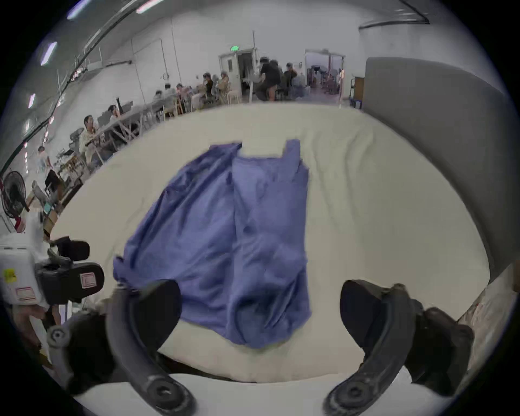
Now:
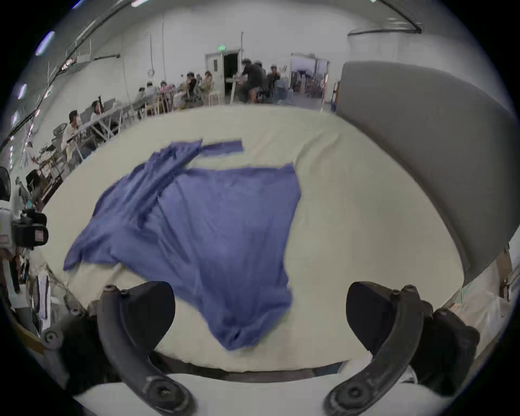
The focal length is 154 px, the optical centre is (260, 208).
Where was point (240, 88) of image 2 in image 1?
[258, 87]
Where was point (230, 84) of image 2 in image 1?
[247, 83]
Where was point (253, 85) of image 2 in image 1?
[271, 83]
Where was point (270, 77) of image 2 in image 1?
[287, 75]
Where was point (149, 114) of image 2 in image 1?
[167, 116]
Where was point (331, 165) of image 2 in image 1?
[376, 165]
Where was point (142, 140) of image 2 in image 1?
[169, 140]
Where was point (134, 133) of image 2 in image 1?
[158, 133]
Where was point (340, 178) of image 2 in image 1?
[387, 178]
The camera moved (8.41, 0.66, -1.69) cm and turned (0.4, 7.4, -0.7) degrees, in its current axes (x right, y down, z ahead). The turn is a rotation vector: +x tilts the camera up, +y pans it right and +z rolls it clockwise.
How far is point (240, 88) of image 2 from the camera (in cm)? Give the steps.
In image 1: (258, 87)
Lens distortion: too large to triangulate
Depth by eye ~ 298.4 cm
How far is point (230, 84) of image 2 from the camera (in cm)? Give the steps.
In image 1: (247, 83)
Lens distortion: too large to triangulate
Depth by eye ~ 521.0 cm
